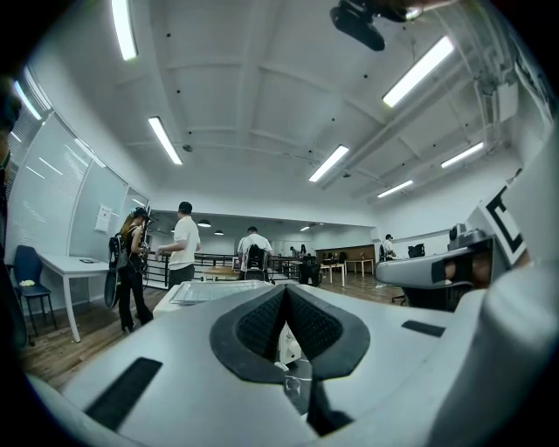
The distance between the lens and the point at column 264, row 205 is 146.0 inches.
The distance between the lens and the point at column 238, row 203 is 137.4 inches.
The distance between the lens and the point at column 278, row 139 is 112.8 inches.
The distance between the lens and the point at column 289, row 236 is 188.6 inches.
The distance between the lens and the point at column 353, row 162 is 130.2 inches.
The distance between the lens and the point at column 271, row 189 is 150.6 inches.
